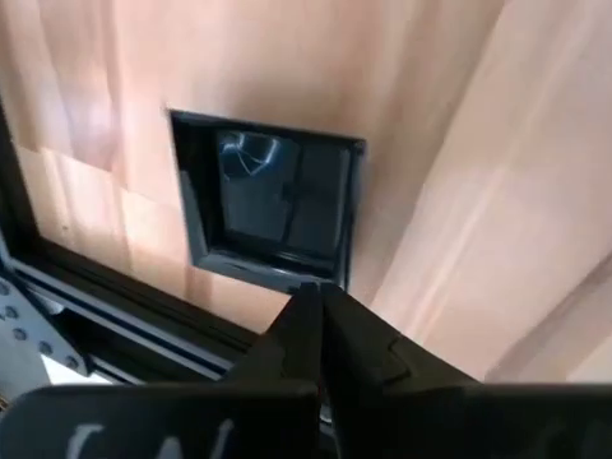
camera range to the square plate at pixel (270, 203) = 0.139 meters
larger camera distance the point at (460, 339) or the point at (21, 435) = the point at (460, 339)
3D distance between the square plate at pixel (270, 203) and the point at (21, 435) = 0.109 meters
extra depth of the point at (411, 196) over the point at (47, 426) = 0.095 meters
est. distance the point at (460, 339) to the point at (47, 426) = 0.142 meters
camera-to-point at (584, 284) distance = 0.123 meters
